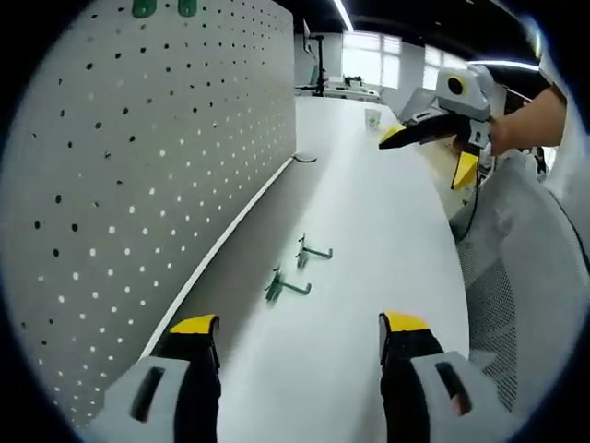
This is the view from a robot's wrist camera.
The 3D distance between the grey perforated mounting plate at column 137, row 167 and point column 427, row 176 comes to 0.555 m.
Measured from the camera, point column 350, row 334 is 0.170 m away.
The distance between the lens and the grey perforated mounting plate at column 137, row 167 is 0.115 m.
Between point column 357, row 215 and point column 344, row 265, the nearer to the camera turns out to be point column 344, row 265.
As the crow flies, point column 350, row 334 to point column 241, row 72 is 0.339 m.
